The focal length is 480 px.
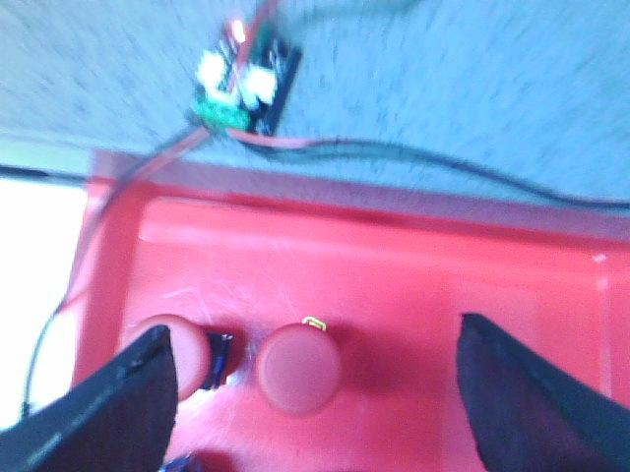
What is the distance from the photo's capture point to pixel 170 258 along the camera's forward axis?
0.935 ft

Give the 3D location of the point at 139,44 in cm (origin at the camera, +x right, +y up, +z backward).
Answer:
(-7.4, 7.8, -21.1)

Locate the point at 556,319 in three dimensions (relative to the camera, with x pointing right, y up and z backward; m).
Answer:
(0.144, -0.056, -0.288)

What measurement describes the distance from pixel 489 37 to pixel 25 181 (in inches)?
10.53

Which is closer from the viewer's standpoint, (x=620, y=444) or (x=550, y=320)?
(x=620, y=444)

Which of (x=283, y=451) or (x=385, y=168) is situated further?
(x=283, y=451)

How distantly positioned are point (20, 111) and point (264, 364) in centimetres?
14.6

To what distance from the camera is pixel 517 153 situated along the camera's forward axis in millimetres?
210

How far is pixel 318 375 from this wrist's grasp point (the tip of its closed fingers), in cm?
9.3

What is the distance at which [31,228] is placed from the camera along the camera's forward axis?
0.935ft

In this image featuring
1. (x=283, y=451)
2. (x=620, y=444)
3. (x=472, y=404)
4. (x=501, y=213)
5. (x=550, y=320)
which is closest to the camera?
(x=620, y=444)

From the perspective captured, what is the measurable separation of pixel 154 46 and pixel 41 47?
0.154 ft

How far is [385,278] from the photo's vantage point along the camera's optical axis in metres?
0.288

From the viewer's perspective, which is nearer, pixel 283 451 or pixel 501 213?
pixel 501 213

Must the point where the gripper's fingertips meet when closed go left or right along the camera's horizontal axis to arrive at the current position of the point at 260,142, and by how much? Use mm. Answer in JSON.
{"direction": "left", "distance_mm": 24}

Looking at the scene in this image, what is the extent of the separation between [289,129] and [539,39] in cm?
12.4

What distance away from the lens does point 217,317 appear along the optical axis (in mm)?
279

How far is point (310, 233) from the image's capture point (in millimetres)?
291

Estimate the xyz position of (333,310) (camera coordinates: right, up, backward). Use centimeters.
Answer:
(1.3, -5.0, -28.2)

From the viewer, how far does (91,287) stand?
9.96 inches

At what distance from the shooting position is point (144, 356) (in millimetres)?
95

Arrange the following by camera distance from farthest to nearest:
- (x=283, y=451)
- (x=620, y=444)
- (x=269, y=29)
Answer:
(x=283, y=451) → (x=269, y=29) → (x=620, y=444)

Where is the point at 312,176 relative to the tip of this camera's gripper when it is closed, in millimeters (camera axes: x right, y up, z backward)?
(-3, 52, -88)

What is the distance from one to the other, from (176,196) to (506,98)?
0.610 feet

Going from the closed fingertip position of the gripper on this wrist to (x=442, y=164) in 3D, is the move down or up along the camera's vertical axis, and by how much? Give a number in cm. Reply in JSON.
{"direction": "up", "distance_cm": 5.8}

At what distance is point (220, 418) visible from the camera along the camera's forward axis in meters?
0.266

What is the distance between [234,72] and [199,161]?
3.9 centimetres
